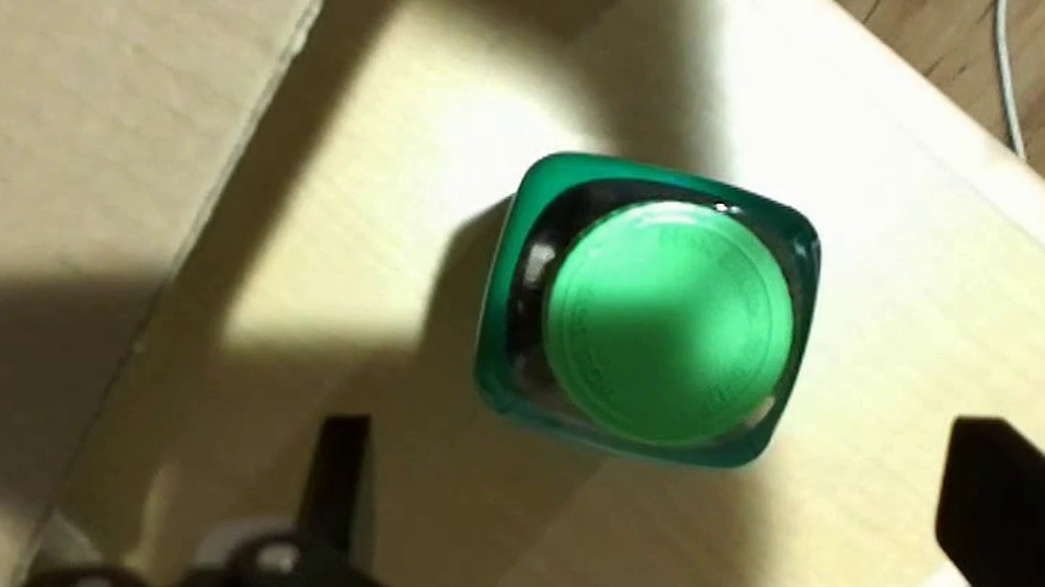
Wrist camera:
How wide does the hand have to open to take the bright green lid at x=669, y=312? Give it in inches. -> 2.3
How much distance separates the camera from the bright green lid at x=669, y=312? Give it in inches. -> 9.5
